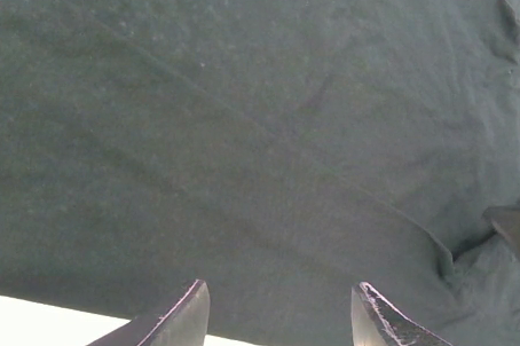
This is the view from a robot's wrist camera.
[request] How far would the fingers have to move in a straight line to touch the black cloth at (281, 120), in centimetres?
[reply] It measures 16.6 centimeters.
